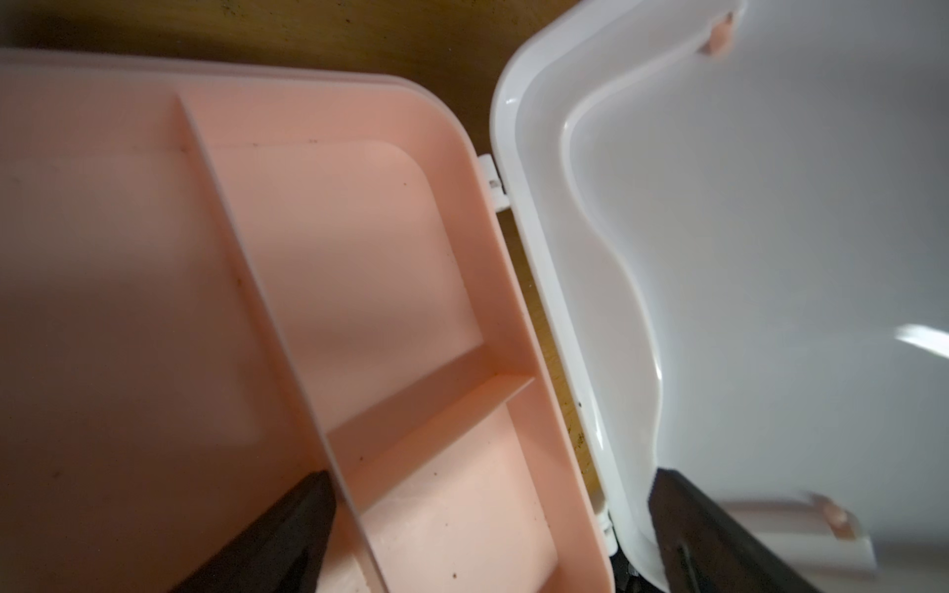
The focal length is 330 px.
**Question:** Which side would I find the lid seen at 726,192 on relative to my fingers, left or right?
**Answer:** right

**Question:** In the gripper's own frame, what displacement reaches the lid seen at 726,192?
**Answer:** 8.3 cm right, then 6.7 cm up, then 5.6 cm forward

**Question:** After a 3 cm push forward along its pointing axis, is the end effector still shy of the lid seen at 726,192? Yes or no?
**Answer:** yes

